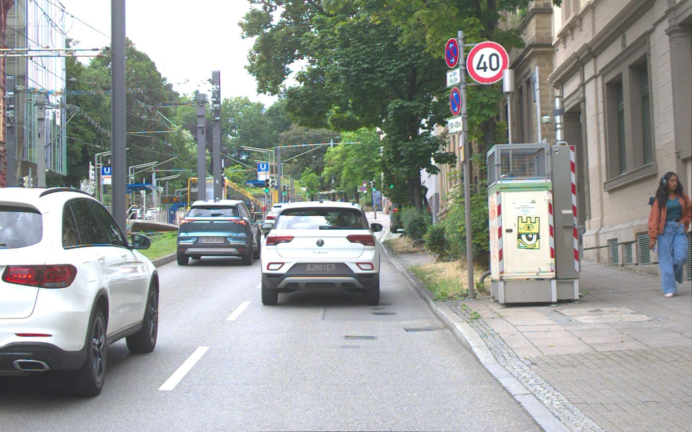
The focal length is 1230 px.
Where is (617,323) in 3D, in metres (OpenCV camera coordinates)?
(3.17, 1.28, 14.29)

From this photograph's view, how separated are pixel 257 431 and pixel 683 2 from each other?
12.4 meters

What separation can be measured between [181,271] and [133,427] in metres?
20.7

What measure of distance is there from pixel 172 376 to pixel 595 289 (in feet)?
32.3

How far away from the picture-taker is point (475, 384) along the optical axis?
423 inches

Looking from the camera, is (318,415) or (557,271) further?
(557,271)

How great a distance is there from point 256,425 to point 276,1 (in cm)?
3103

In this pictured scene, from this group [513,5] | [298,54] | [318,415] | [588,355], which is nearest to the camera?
[318,415]

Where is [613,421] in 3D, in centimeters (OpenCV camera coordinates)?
(186, 144, 852)

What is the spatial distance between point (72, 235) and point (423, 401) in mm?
3010

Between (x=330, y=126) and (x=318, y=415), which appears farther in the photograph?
(x=330, y=126)

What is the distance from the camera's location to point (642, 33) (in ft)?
70.6

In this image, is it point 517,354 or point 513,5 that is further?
point 513,5

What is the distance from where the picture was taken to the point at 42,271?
27.7 ft

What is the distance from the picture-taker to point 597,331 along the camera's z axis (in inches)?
538

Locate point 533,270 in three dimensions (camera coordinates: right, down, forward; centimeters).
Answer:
(241, 75, 1567)

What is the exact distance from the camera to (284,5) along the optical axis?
39.0m

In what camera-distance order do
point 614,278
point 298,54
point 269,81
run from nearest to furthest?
point 614,278
point 298,54
point 269,81

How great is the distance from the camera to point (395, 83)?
33.3m

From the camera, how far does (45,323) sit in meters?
8.33

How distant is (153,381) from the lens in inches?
432

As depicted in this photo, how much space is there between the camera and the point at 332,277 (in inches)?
686

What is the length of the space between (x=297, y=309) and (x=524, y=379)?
845 cm
